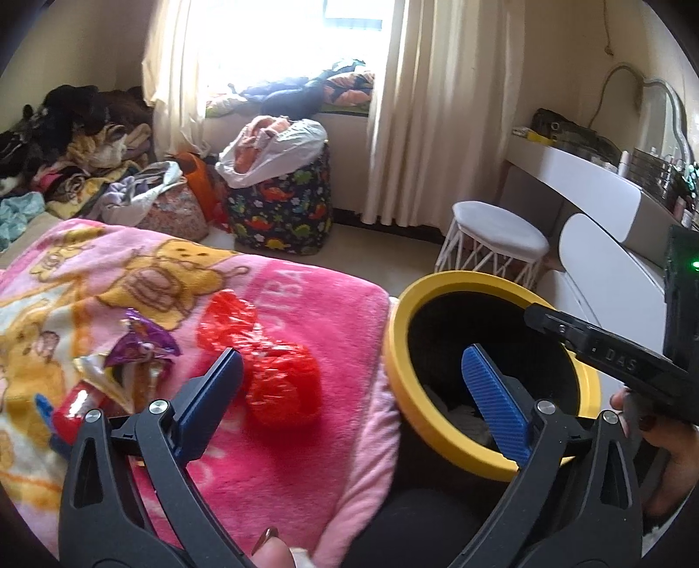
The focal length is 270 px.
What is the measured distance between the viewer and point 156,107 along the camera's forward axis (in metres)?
1.14

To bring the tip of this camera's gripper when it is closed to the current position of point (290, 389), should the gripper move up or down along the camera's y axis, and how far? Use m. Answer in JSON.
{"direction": "down", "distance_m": 0.042}

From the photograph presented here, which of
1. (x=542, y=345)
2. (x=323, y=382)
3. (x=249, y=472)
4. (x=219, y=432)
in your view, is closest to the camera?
(x=249, y=472)

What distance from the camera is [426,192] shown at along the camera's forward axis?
4.209ft

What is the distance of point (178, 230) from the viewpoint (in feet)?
3.78

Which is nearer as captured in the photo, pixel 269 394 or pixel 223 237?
pixel 269 394

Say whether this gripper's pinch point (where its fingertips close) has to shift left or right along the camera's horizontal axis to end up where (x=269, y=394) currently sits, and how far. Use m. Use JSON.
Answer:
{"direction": "left", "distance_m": 0.054}

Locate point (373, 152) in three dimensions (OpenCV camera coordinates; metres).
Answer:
(0.110, -0.579, 1.146)

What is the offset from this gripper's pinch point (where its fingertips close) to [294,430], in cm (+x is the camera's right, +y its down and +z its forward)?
(-4.3, 8.4, 5.2)

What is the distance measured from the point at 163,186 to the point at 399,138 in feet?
3.77

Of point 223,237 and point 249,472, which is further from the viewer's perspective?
point 223,237

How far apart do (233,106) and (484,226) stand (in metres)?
1.51

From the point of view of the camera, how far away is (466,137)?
1.04 meters

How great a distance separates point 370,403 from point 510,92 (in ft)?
4.49

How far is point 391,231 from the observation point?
1505mm

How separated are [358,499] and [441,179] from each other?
52.72 inches

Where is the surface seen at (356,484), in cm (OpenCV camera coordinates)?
(0.5, 15.7, 16.0)

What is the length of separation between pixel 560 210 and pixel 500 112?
0.63m

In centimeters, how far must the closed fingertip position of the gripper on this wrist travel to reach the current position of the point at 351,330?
15.3

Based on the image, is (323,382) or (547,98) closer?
(323,382)

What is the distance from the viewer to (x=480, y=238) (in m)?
0.70

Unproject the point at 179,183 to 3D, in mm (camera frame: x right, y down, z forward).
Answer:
(-884, -490, 1133)

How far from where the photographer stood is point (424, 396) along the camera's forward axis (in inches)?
7.48

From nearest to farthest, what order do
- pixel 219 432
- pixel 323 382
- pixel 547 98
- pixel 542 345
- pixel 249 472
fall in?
pixel 249 472 → pixel 219 432 → pixel 323 382 → pixel 542 345 → pixel 547 98

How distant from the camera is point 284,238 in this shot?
1.20m

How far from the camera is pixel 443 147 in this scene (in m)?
1.13

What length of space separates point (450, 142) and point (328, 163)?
1.963ft
